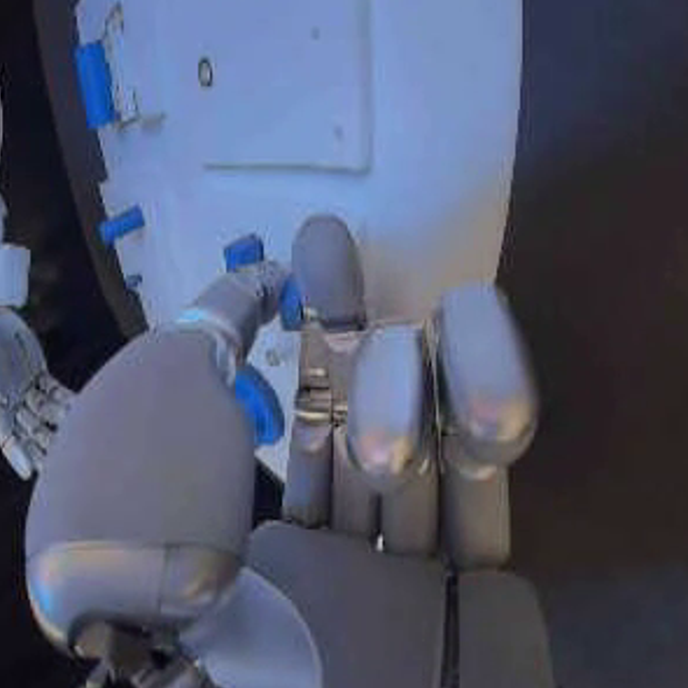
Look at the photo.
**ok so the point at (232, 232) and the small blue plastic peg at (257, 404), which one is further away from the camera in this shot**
small blue plastic peg at (257, 404)

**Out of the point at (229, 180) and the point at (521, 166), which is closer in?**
point at (521, 166)

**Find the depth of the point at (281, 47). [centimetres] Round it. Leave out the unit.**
10

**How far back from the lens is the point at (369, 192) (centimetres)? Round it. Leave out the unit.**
12

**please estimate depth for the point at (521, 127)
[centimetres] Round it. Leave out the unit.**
9

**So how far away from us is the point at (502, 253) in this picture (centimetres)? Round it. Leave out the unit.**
11

